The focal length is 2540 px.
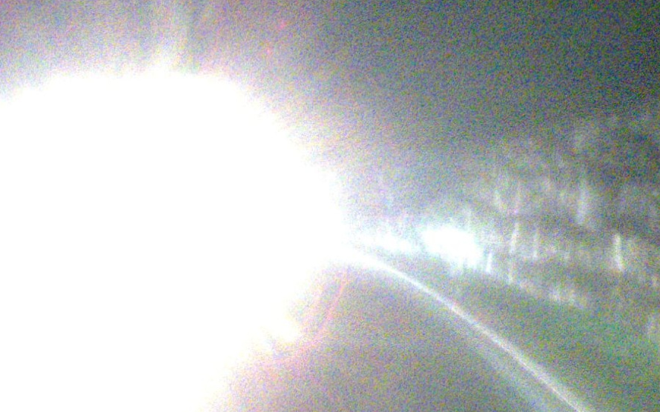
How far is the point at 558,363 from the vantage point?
2228 centimetres

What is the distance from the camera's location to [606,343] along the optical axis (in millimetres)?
23527

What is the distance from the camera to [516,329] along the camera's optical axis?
27429 mm

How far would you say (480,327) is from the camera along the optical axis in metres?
29.2

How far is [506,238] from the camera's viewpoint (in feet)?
138

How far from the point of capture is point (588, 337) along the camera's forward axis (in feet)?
80.8

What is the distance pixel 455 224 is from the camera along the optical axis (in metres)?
41.8

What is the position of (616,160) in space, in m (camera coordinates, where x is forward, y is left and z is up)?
(28.59, -3.23, 0.51)

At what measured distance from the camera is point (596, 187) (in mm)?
30245

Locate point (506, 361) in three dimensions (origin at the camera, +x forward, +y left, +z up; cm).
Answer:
(2378, -165, -144)

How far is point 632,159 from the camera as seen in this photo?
2715cm
